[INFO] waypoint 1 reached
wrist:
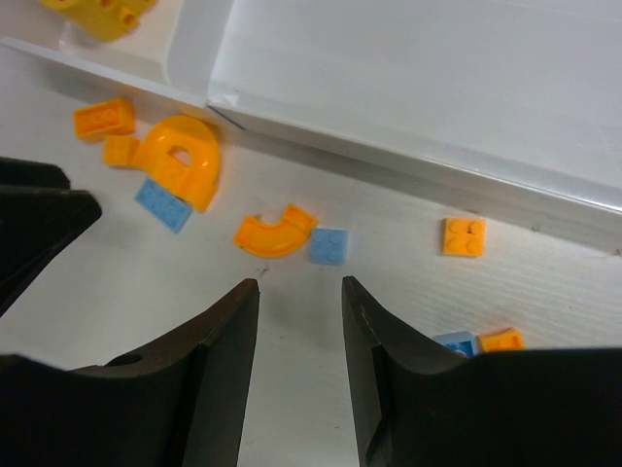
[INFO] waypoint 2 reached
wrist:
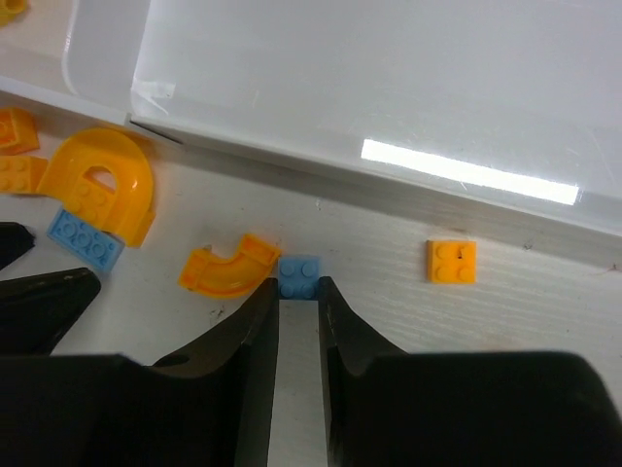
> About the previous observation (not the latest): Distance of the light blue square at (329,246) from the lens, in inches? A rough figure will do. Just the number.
7
